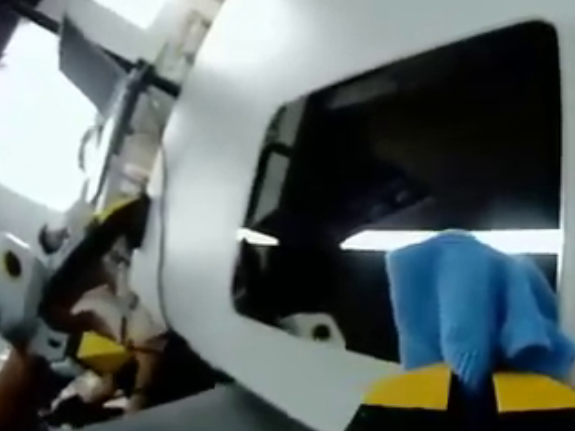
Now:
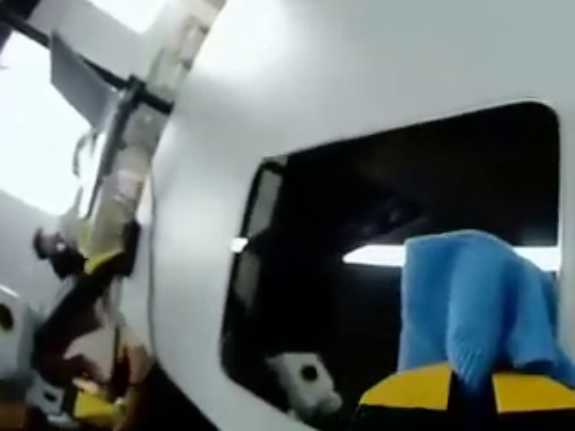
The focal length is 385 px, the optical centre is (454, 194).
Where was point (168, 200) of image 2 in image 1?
[179, 175]
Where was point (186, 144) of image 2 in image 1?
[197, 120]
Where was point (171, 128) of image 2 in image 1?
[181, 109]
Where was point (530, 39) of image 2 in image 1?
out of view
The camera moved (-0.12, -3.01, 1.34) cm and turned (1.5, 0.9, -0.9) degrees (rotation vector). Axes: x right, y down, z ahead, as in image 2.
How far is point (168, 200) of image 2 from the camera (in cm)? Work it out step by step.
Match in image 1: (179, 175)
Lens distortion: too large to triangulate
Depth by eye ≈ 40.7 cm
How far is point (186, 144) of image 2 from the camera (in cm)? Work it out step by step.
Match in image 1: (197, 120)
Lens distortion: too large to triangulate
Depth by eye ≈ 43.2 cm
